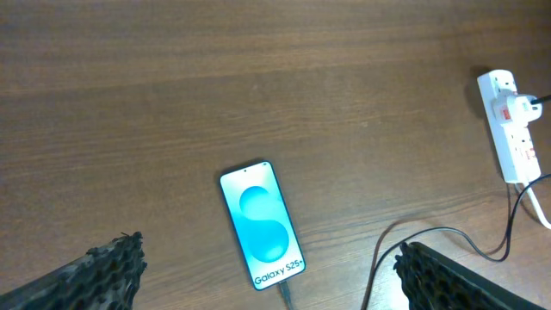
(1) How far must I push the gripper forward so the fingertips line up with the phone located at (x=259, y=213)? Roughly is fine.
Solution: 23 cm.
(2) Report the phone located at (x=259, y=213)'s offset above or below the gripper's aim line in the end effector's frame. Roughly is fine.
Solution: Down: 16 cm.
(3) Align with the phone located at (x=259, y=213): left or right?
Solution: Left.
